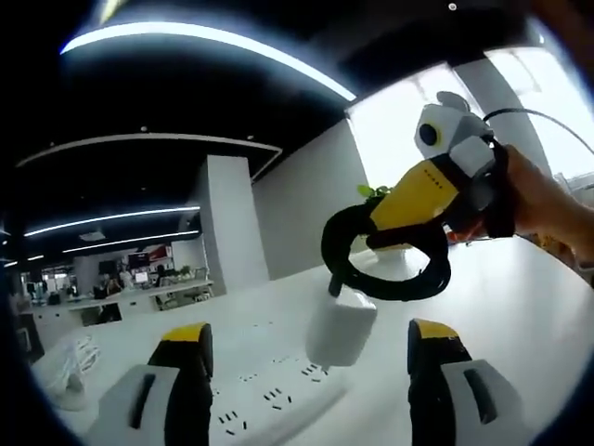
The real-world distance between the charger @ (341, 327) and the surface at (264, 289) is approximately 0.78 meters.
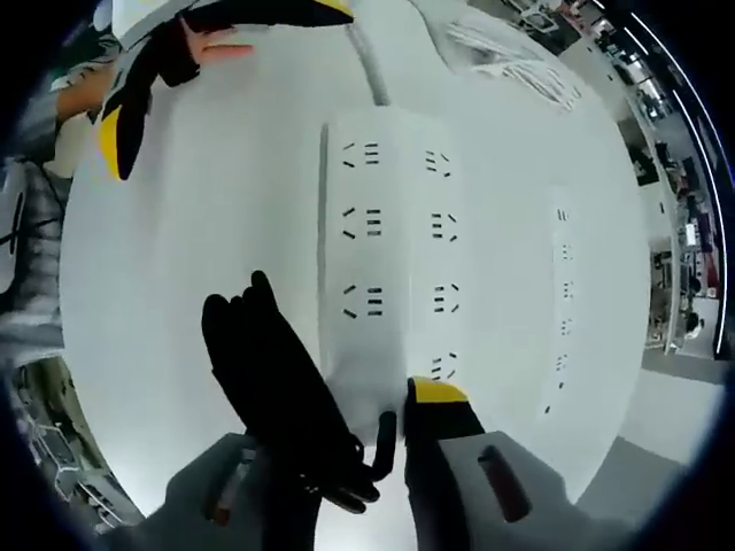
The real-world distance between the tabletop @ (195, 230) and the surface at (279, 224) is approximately 0.07 meters.
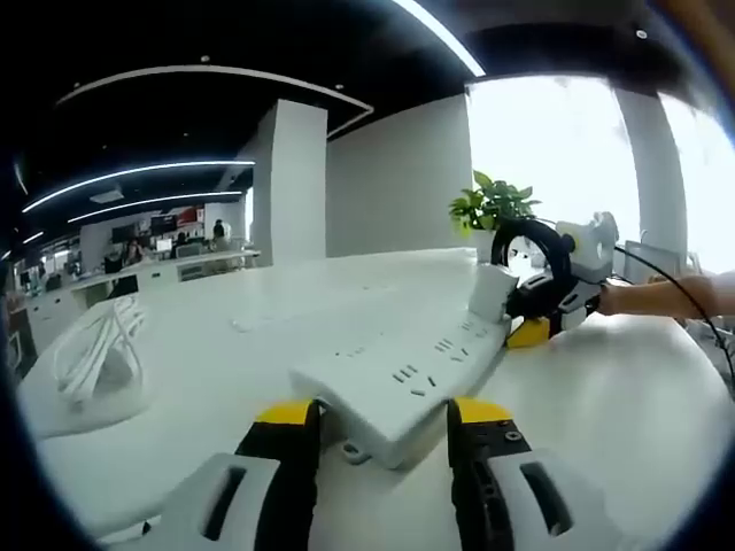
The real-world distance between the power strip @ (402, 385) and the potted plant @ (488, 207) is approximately 0.86 meters.
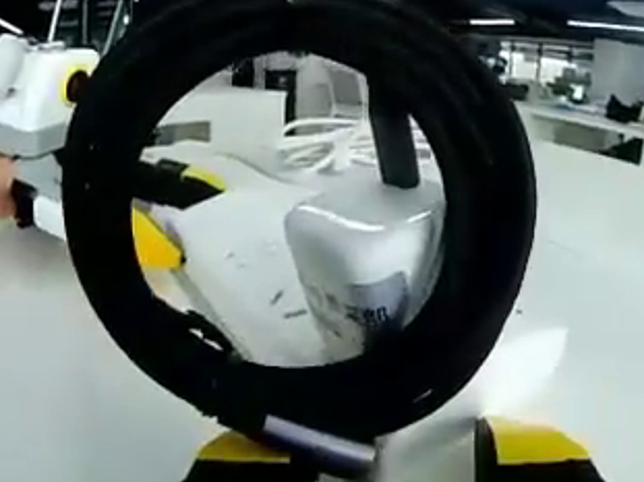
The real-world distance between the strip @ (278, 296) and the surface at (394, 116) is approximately 0.11 meters.
